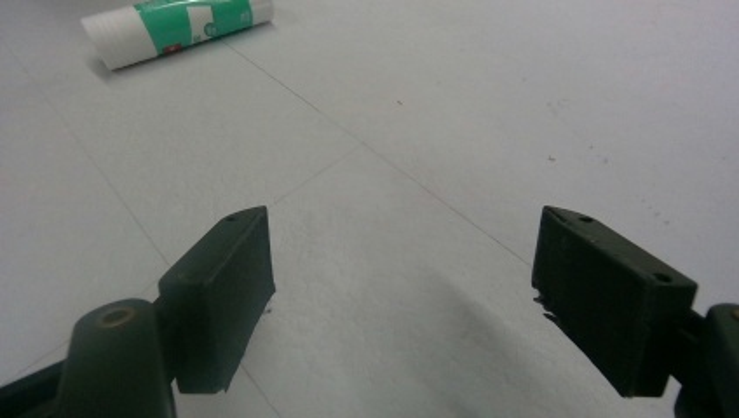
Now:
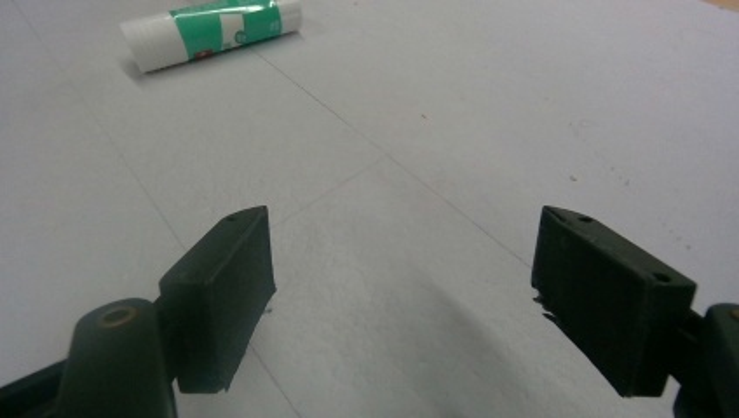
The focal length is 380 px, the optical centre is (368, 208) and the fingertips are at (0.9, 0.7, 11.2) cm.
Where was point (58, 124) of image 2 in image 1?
[22, 126]
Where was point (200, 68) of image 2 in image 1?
[170, 63]
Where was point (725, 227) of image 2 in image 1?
[704, 201]
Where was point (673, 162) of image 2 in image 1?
[652, 138]
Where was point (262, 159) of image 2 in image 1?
[235, 153]
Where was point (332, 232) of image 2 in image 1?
[307, 224]
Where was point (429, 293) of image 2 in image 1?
[414, 283]
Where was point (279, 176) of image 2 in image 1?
[253, 170]
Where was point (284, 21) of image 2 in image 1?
[255, 12]
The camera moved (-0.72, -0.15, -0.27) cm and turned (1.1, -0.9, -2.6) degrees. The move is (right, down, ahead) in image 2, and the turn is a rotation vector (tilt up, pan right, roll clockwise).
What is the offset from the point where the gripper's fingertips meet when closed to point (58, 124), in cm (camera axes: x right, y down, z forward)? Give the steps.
Match in image 1: (22, 126)
Lens distortion: small
Without the rotation = (22, 126) rotated by (-1.1, 0.9, 2.6) degrees = (38, 120)
Disparity in x = 38 - 58 = -20 px
Pixels from centre = 38 - 368 = -330 px
Depth = (focal length * move right - pixels from centre * move ahead) / disparity = (380 * (-0.72) - (-330) * (-0.27)) / (-20) = (-273.6 - 89.1) / (-20) = -362.7 / (-20) = 18.1 cm
Right of the camera ~ -15.0 cm
Down from the camera ~ -4.0 cm
Offset = (right, down, depth) - fingertips = (-15.0, -4.0, 18.1) - (0.9, 0.7, 11.2) = (-15.9, -4.7, 6.9) cm
Between the fingers? no
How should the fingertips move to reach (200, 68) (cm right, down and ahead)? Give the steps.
Match in image 1: (170, 63)
Lens distortion: small
Without the rotation = (170, 63) rotated by (-1.1, 0.9, 2.6) degrees = (185, 64)
Disparity in x = 185 - 200 = -15 px
Pixels from centre = 185 - 368 = -183 px
Depth = (focal length * move right - pixels from centre * move ahead) / disparity = (380 * (-0.72) - (-183) * (-0.27)) / (-15) = (-273.6 - 49.41) / (-15) = -323.01 / (-15) = 21.5 cm
Right of the camera = (x - centre x) * depth / focal length = (200 - 368) * 21.5 / 380 = -9.5 cm
Down from the camera = (y - centre y) * depth / focal length = (68 - 208) * 21.5 / 380 = -7.9 cm
Offset = (right, down, depth) - fingertips = (-9.5, -7.9, 21.5) - (0.9, 0.7, 11.2) = (-10.4, -8.6, 10.3) cm
Between the fingers? no
